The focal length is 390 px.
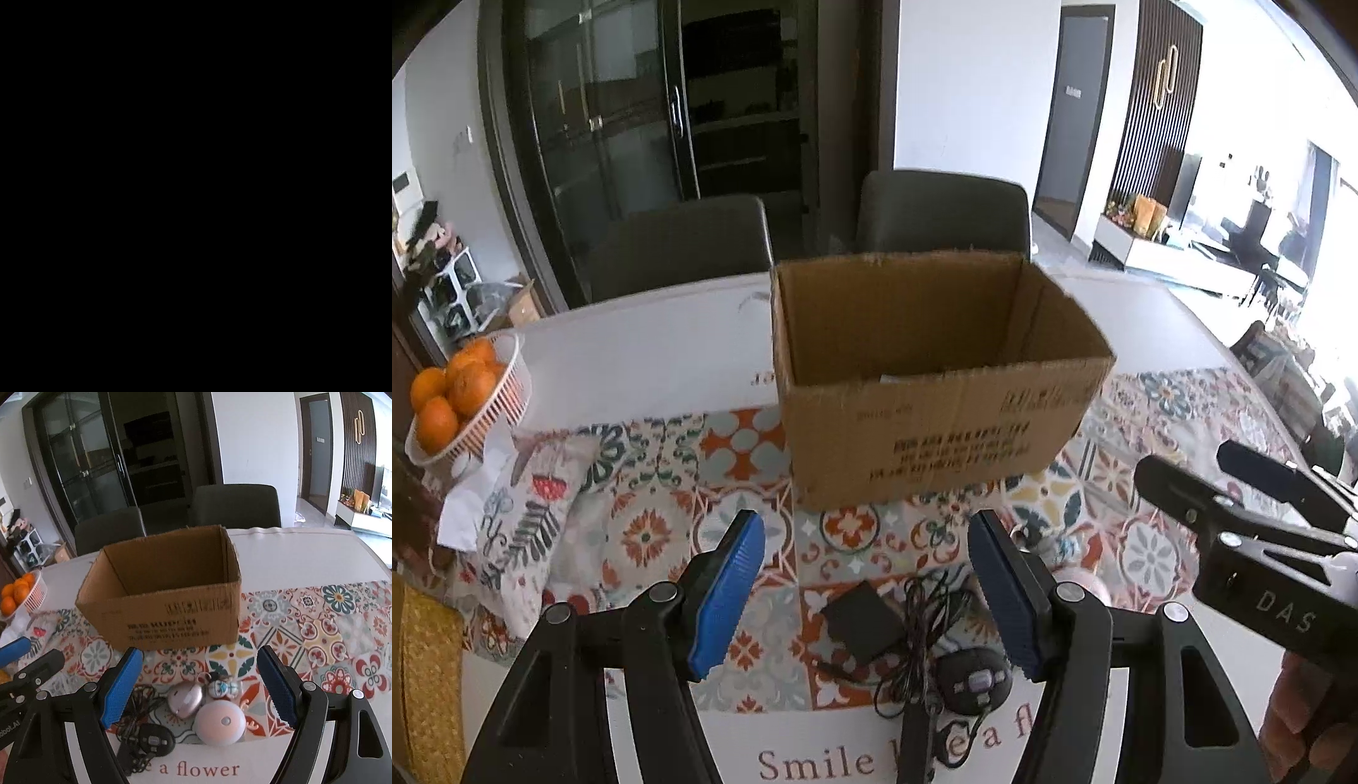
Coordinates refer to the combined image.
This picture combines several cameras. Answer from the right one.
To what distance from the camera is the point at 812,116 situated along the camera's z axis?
1.235m

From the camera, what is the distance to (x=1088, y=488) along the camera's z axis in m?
0.335

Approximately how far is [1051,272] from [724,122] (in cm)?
292.6

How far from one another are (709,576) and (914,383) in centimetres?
15.6

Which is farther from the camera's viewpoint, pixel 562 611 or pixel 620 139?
pixel 620 139

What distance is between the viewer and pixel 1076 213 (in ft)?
8.261

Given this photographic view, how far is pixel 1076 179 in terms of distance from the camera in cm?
295.7

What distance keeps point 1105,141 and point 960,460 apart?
289.7cm

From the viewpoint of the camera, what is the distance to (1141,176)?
1.962 metres

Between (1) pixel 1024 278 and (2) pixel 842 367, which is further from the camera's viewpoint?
(2) pixel 842 367

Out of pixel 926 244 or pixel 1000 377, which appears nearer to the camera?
pixel 1000 377

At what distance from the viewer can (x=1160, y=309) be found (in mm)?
601

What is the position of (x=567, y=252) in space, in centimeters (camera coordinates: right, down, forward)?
(-131.8, -64.1, 121.2)

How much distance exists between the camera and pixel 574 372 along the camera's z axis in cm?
42.8

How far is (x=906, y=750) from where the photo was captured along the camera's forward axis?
0.165 m

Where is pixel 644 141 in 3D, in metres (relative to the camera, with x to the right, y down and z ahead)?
(-0.839, -0.953, 1.028)

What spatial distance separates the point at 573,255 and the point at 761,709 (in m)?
1.847
